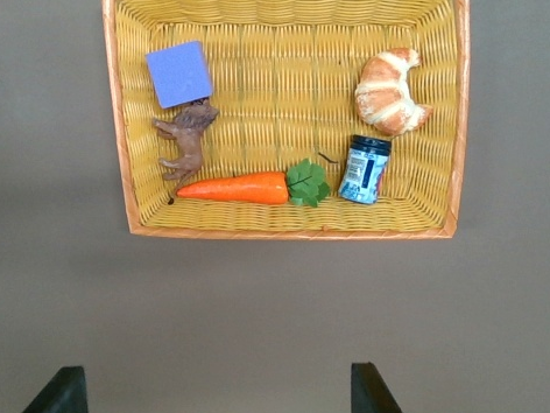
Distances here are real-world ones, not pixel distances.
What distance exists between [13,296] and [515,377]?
72.4 cm

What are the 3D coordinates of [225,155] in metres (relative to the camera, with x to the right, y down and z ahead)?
(-0.064, -0.065, 0.578)

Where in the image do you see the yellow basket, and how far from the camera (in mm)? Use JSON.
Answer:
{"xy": [270, 54], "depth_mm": 551}

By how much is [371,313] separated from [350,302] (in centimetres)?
3.3

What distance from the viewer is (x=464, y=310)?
2.071 feet

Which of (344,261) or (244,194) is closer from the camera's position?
(244,194)

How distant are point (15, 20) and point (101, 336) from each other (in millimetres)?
435

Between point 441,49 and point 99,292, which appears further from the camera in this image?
point 99,292

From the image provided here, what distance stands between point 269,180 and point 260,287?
157 mm

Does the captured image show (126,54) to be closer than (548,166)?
Yes

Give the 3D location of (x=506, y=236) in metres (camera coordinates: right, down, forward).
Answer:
(0.304, 0.039, 0.608)

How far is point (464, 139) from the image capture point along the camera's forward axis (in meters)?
0.517

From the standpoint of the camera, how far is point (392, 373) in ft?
2.140

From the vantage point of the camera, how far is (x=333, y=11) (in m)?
0.519

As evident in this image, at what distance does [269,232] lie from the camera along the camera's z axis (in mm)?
546

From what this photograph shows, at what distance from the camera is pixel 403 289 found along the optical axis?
624mm

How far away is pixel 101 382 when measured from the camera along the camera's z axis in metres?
0.650

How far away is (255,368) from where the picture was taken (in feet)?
2.124
